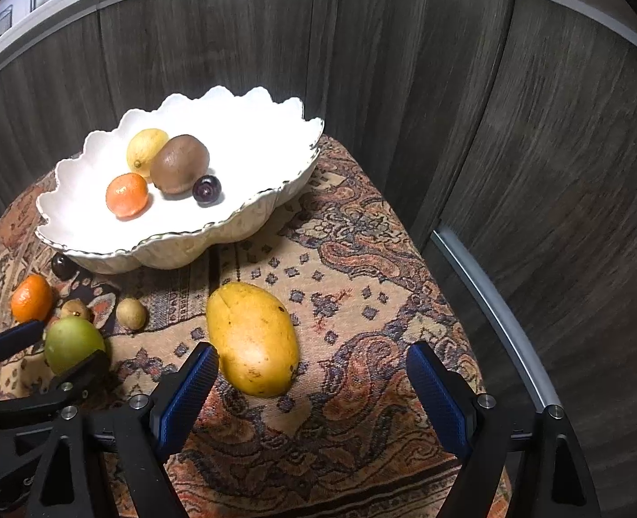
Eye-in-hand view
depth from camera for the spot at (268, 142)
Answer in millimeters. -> About 276 mm
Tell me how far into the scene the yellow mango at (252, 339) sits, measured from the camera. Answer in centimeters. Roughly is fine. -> About 13 cm
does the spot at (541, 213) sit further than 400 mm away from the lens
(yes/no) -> No
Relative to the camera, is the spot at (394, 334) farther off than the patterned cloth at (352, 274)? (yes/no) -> No
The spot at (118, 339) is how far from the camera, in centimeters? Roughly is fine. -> About 15 cm
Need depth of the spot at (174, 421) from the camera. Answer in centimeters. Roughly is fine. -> About 6 cm
